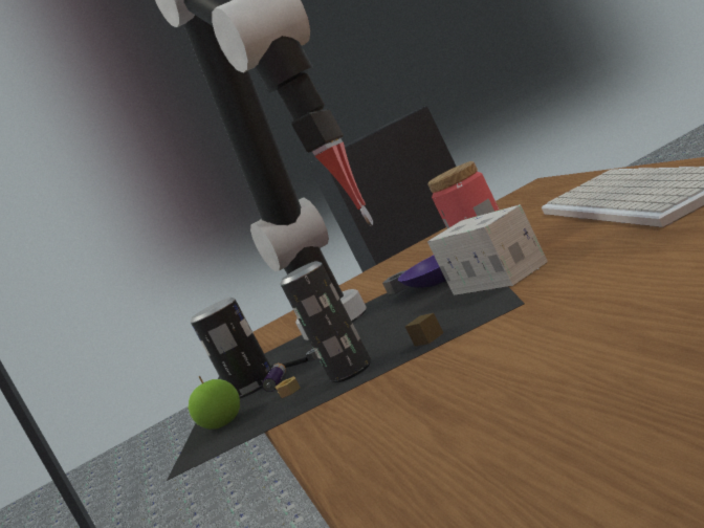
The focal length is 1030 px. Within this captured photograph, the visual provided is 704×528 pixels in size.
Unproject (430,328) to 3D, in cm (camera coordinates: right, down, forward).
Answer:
(8.7, 7.2, 115.1)

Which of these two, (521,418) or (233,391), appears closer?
(521,418)

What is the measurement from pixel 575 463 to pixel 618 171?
920 mm

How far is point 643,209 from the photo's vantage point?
1.189 meters

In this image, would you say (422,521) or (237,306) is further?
(237,306)

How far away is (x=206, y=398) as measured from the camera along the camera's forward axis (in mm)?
1225

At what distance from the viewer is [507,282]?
4.001ft

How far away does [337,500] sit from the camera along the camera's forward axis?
0.815 m

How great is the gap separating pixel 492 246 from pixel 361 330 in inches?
10.45

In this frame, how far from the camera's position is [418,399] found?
0.967 meters

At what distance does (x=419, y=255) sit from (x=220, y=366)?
1.754 ft

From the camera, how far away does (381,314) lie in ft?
4.702

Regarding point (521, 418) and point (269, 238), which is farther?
point (269, 238)

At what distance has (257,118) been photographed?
4.615 feet

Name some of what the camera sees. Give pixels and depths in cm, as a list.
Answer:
- nut (287, 387): 123.6 cm
- can (326, 322): 115.7 cm
- block (424, 329): 114.6 cm
- box (488, 251): 122.1 cm

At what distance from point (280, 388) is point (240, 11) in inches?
17.36

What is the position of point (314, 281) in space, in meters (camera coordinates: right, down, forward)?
(-0.041, 0.019, 1.154)

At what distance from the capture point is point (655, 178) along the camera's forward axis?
132.5 cm
